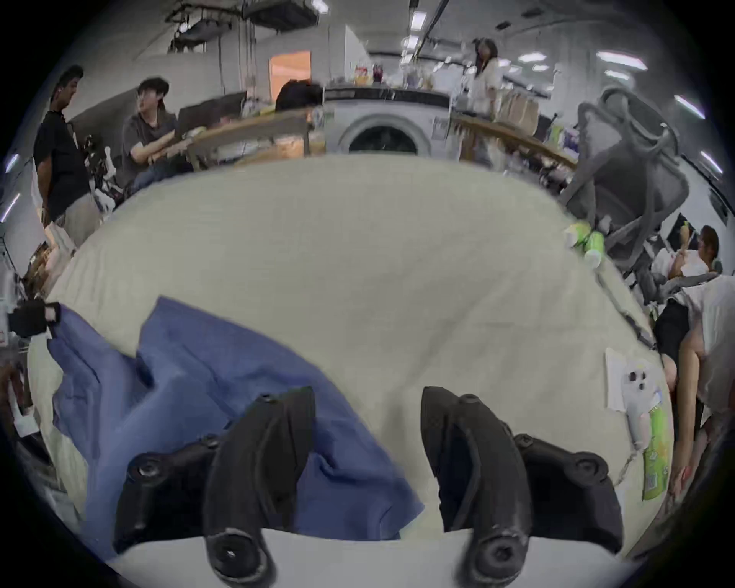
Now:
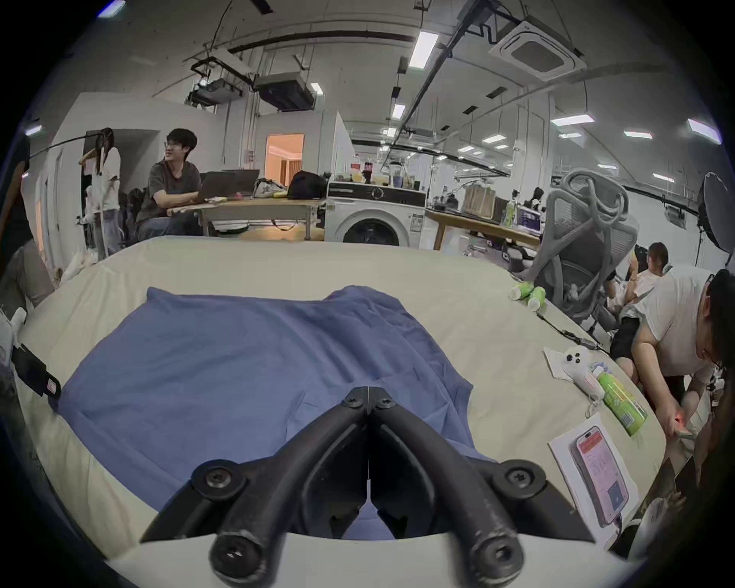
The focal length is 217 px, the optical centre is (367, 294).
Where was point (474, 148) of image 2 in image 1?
[509, 64]
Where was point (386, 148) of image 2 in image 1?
[408, 59]
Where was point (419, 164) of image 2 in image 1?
[448, 76]
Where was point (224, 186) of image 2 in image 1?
[206, 116]
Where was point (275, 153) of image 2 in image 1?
[281, 74]
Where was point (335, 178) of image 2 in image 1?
[334, 82]
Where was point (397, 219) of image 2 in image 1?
[414, 125]
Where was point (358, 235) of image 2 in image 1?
[367, 144]
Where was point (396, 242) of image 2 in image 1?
[415, 151]
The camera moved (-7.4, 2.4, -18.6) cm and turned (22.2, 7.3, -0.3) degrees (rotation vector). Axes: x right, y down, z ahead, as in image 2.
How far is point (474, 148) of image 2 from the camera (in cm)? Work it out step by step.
Same point in image 1: (509, 64)
Lens distortion: too large to triangulate
Depth ≈ 619.7 cm
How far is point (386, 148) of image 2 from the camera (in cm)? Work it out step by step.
Same point in image 1: (408, 59)
Lens distortion: too large to triangulate
Depth ≈ 674.1 cm
